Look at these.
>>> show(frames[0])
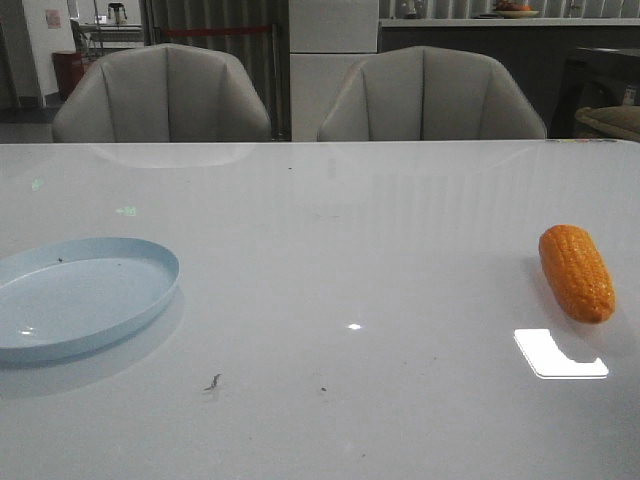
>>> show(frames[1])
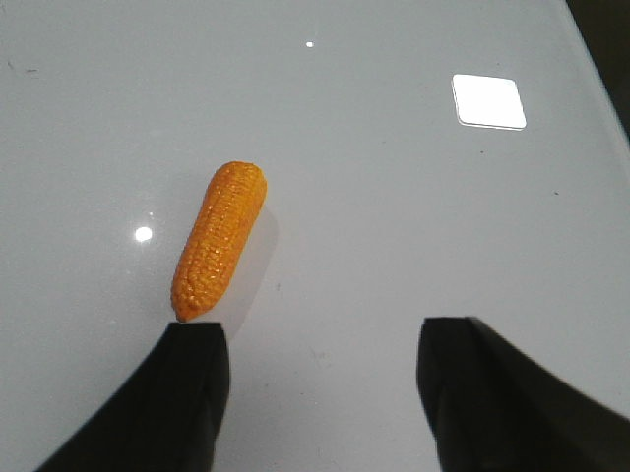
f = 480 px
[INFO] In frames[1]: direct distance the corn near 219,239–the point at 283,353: 9.5 centimeters
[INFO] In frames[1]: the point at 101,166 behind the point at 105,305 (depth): 6.6 centimeters
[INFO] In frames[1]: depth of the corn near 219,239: 34.7 centimeters
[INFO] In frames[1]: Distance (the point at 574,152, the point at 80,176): 46.9 centimeters
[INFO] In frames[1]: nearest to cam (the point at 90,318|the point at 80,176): The point at 90,318
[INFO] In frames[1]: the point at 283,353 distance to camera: 35.1 centimeters
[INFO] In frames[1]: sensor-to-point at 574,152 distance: 49.4 centimeters
